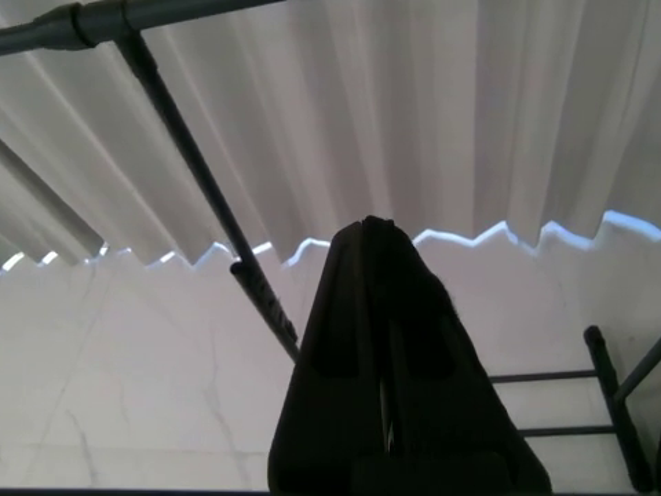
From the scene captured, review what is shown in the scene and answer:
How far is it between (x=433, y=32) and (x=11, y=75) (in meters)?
1.022

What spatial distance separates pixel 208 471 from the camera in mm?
1219

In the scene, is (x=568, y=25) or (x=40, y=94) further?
(x=40, y=94)

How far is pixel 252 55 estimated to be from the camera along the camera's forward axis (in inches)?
40.11

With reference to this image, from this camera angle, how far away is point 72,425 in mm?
1380

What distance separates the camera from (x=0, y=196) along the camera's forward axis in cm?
152.4

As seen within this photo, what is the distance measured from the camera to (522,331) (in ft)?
4.199

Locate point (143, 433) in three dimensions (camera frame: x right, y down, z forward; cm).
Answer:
(-55.9, 55.6, 132.3)

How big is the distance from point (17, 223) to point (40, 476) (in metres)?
0.896

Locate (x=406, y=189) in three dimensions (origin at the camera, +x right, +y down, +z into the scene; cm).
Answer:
(23.1, -17.6, 134.4)

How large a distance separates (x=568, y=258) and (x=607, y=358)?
13.40 inches

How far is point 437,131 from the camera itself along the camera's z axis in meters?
1.180

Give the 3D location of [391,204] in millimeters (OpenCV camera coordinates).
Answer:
(188, -131, 1361)

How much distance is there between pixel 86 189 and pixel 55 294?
0.543 metres

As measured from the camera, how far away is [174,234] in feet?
5.109

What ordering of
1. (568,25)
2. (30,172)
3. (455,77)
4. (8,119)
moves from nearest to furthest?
(568,25)
(455,77)
(8,119)
(30,172)

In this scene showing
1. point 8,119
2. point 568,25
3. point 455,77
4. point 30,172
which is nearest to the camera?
point 568,25

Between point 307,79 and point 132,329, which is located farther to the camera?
point 132,329

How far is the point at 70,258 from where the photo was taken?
176.1 centimetres

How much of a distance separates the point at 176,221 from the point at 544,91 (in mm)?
1171

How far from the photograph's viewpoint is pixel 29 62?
1050 mm

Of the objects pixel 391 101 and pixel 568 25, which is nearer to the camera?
pixel 568 25

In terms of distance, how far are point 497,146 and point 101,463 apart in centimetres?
144.7
